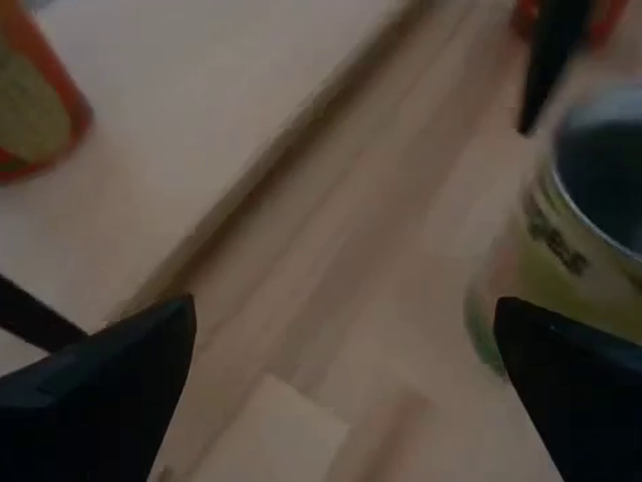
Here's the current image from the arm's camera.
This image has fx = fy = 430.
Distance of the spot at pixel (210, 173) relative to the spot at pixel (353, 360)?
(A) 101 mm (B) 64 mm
A

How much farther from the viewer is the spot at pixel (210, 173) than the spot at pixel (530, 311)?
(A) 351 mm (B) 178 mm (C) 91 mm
C

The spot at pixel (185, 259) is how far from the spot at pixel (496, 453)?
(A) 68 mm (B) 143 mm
B

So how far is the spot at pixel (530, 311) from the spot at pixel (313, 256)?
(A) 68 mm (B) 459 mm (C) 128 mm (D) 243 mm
C

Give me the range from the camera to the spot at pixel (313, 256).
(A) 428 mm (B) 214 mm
B

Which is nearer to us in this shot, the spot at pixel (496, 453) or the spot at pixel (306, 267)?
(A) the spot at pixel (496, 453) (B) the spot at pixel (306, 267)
A

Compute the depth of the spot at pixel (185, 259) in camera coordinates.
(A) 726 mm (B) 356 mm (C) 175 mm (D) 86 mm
C

